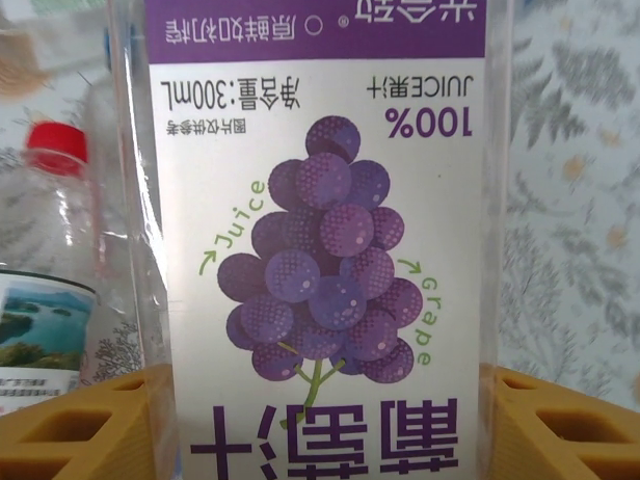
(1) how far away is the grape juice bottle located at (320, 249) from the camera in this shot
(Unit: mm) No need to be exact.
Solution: 66 millimetres
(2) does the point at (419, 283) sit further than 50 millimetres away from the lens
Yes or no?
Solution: yes
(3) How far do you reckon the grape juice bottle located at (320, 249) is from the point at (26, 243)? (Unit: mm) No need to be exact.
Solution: 239 millimetres
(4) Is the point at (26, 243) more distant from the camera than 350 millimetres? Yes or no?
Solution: no
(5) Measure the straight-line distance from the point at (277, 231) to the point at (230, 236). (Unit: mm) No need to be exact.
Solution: 8 millimetres
